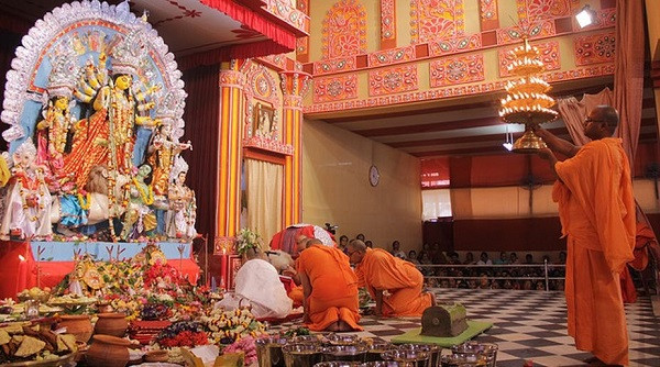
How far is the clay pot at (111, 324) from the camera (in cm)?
341.2
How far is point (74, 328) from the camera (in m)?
3.340
